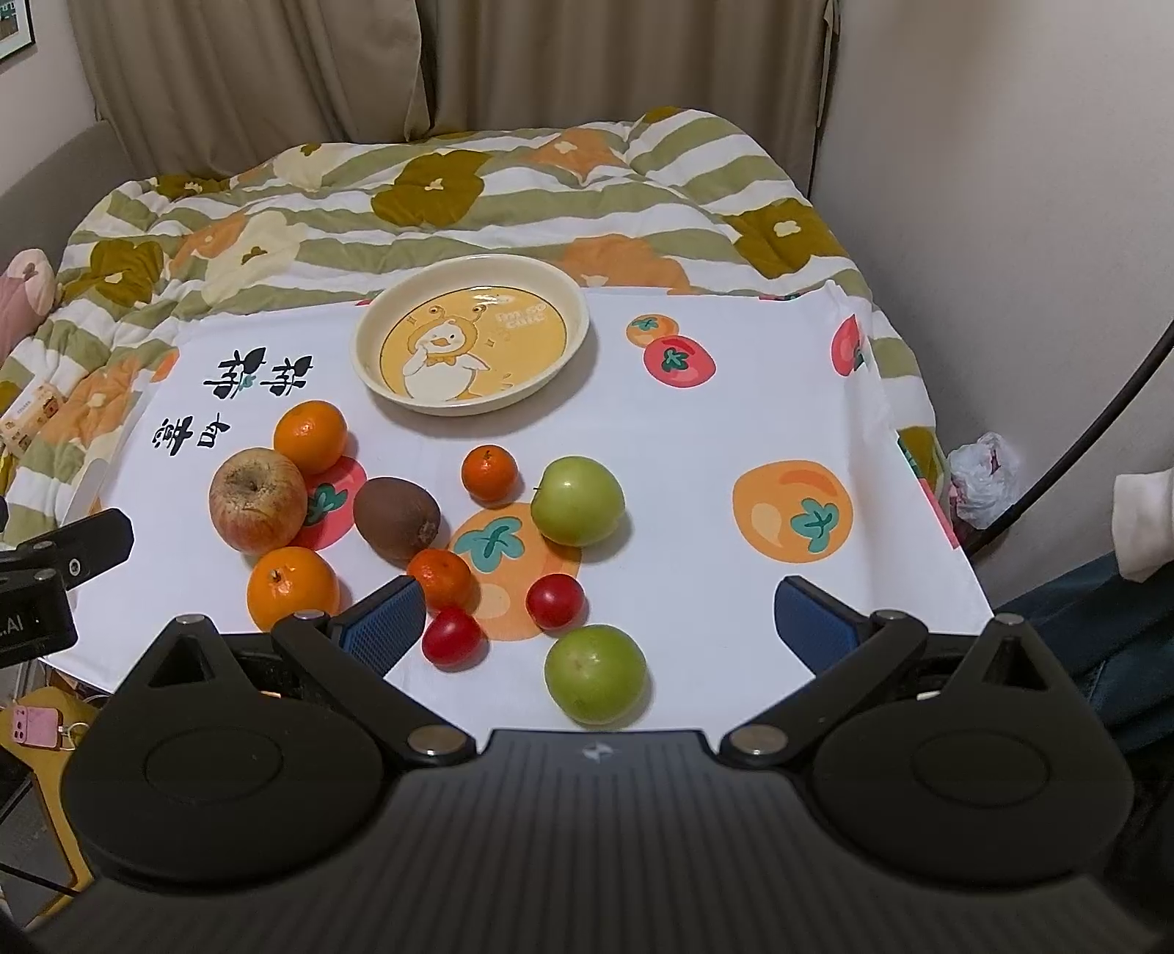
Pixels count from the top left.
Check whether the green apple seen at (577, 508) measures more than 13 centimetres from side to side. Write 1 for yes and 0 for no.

0

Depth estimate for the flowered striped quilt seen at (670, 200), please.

89.8 centimetres

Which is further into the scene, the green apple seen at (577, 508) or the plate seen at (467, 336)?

The plate

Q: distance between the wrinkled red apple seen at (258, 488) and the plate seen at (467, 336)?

22.7 centimetres

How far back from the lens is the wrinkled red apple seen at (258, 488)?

30.4 centimetres

